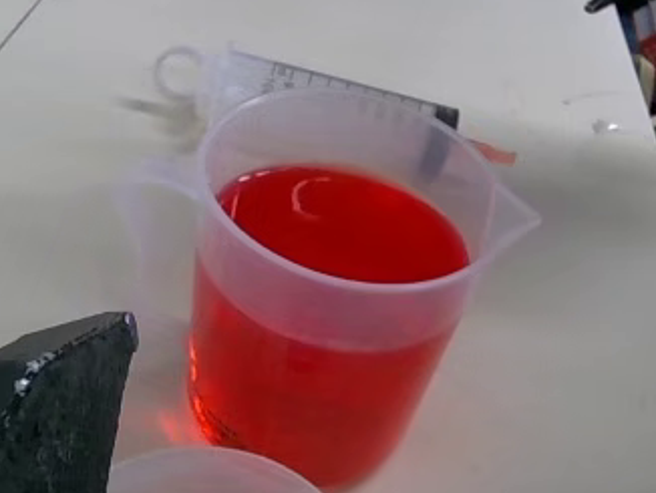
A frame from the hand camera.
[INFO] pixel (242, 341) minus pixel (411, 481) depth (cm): -4.3
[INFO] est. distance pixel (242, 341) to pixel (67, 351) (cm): 14.0
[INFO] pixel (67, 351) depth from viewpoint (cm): 8.1
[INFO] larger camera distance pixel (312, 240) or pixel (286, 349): pixel (312, 240)
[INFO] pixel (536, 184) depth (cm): 41.4
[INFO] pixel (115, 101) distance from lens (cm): 40.1
